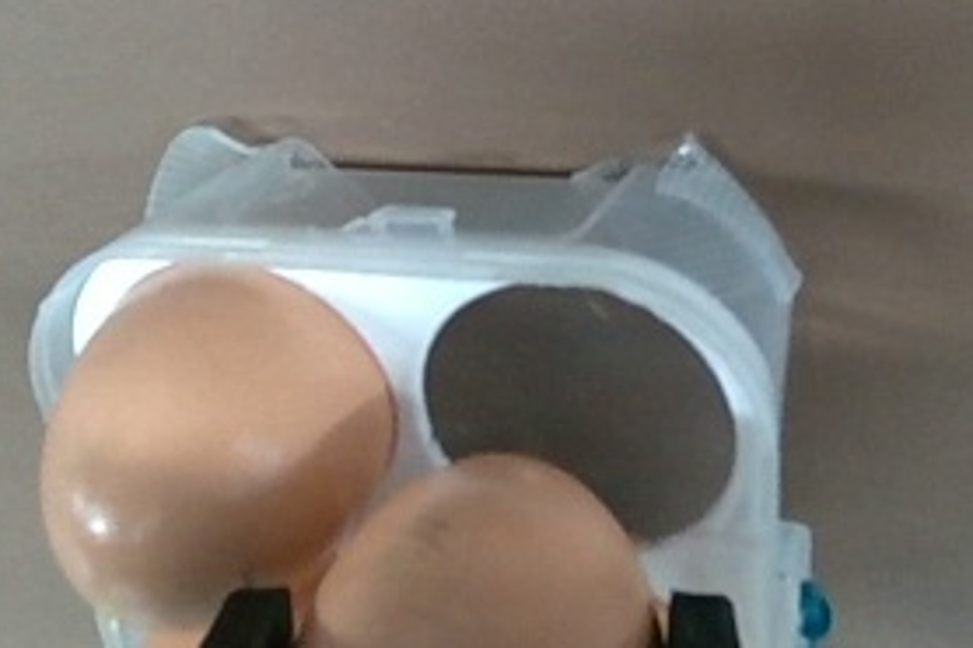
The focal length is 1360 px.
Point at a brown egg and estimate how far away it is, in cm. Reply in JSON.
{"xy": [222, 436], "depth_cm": 15.6}
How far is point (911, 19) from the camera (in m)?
0.173
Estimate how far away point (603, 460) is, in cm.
16.9
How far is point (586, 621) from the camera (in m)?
0.138
